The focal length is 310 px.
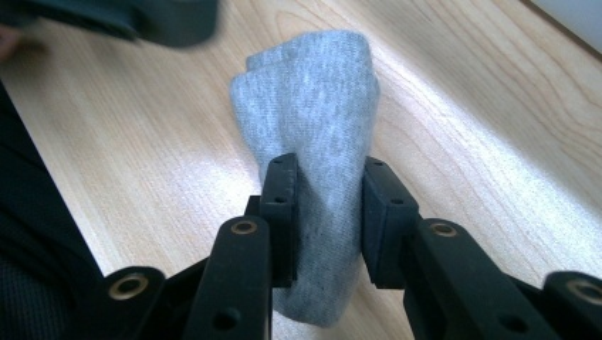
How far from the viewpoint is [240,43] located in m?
0.14

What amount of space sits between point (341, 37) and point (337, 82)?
0.01 meters

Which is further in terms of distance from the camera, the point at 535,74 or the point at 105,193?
the point at 105,193

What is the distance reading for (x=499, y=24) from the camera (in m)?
0.12

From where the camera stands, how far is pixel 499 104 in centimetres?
11.6

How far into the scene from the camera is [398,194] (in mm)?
74

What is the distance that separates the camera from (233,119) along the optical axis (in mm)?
138

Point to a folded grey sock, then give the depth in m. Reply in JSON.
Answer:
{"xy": [313, 91], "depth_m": 0.087}

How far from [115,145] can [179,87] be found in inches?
1.68

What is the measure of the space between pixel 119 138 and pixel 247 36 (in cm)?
7.9

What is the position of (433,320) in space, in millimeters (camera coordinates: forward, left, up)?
(57, -25, -28)

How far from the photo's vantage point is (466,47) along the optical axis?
120mm

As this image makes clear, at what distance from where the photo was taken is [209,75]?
5.63 inches

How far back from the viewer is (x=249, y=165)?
0.439 ft

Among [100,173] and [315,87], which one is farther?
[100,173]

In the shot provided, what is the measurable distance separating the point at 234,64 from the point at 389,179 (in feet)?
0.31

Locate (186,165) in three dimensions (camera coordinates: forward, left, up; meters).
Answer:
(0.140, 0.052, 0.002)

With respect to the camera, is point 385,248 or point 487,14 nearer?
point 385,248
